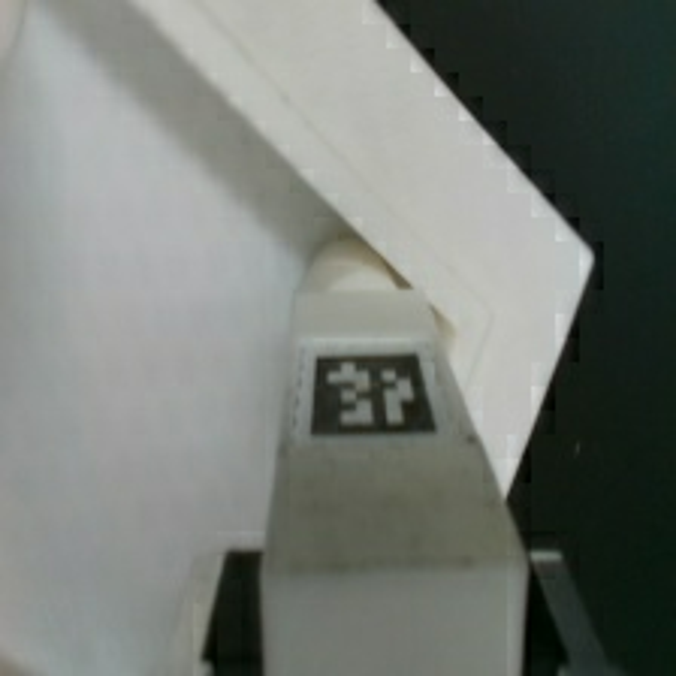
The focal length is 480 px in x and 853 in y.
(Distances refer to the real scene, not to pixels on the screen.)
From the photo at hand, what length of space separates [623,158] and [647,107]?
1.1 centimetres

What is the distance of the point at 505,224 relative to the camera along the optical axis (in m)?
0.120

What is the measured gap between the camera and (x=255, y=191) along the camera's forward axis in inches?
5.37

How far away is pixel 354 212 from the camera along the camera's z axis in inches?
4.53

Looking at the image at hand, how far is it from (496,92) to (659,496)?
0.107m

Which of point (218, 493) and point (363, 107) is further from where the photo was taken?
point (218, 493)

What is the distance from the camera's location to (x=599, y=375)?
0.534ft

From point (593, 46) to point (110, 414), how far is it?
6.19 inches

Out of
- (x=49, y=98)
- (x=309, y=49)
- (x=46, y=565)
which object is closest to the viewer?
(x=309, y=49)

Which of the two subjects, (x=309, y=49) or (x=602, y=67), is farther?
(x=602, y=67)

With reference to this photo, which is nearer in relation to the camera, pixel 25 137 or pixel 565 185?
pixel 25 137

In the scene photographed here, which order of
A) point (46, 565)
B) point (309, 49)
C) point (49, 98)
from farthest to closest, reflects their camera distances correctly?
point (46, 565) → point (49, 98) → point (309, 49)

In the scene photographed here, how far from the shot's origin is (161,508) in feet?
0.490

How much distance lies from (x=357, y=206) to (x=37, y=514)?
11.3 cm

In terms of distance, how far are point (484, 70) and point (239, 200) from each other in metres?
0.075

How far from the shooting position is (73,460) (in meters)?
0.145

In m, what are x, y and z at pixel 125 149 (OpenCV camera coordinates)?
(-0.060, -0.028, 0.132)

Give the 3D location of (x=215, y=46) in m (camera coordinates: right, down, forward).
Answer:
(-0.028, -0.035, 0.105)

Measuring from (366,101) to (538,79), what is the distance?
64 millimetres

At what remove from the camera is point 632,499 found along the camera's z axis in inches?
6.82

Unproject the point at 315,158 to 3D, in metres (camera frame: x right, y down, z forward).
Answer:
(-0.006, -0.023, 0.112)

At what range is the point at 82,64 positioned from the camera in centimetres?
12.7

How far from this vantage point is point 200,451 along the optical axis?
0.147 m
